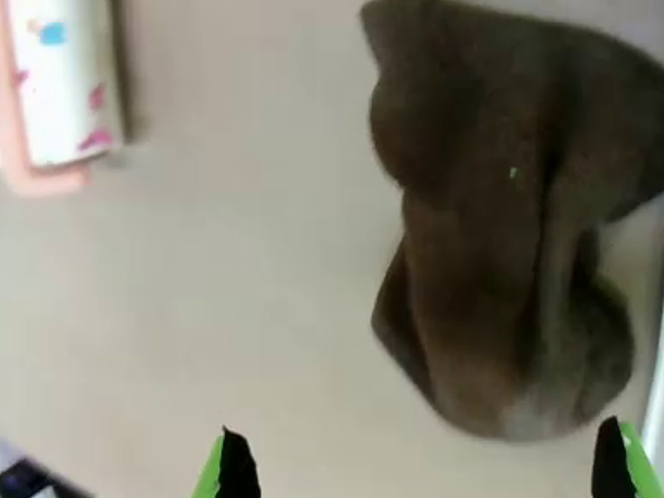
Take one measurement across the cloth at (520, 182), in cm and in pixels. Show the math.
Actual span ≈ 15.6 cm
Edge pixels: (520, 16), (520, 441)
Apparent span = 441 - 16 = 425 px
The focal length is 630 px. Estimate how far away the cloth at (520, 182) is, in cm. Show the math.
Distance = focal length · actual span / apparent span = 630 · 15.6 / 425 = 23.1 cm
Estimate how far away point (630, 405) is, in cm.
25.3
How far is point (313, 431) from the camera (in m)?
0.342
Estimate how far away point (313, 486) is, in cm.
36.0
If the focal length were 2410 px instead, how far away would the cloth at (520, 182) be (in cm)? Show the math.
Distance = focal length · actual span / apparent span = 2410 · 15.6 / 425 = 88.5 cm
